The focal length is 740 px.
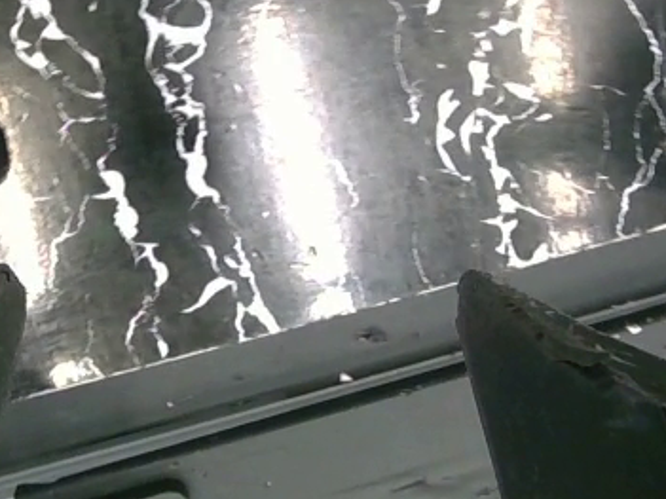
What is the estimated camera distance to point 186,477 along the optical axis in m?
0.327

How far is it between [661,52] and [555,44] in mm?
51

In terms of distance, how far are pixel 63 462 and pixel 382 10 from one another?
0.234 metres

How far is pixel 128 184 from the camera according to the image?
0.945 feet

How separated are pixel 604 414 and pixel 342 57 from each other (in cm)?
22.4

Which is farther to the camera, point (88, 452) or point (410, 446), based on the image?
point (410, 446)

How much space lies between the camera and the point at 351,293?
0.325 metres

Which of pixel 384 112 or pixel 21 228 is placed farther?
pixel 384 112

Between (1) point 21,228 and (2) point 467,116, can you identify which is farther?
(2) point 467,116

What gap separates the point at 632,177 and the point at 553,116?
0.050 metres

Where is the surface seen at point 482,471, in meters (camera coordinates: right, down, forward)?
(0.069, 0.103, 0.362)

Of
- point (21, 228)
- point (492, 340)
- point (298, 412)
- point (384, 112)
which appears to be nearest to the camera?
point (492, 340)

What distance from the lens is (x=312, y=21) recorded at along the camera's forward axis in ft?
0.949

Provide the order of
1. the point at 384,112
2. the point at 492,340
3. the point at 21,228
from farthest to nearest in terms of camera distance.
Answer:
the point at 384,112 > the point at 21,228 > the point at 492,340

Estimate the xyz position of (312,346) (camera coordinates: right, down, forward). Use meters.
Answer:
(-0.010, 0.042, 0.330)

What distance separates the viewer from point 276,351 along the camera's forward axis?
327mm

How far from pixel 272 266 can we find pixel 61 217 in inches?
3.49

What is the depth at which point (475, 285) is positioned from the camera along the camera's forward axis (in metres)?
0.150

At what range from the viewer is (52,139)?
0.276 meters

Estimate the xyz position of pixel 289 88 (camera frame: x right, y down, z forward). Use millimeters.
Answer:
(-18, -65, 294)

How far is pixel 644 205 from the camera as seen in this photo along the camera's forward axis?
13.78 inches

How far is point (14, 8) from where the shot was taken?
0.259m

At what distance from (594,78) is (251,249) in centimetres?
16.5
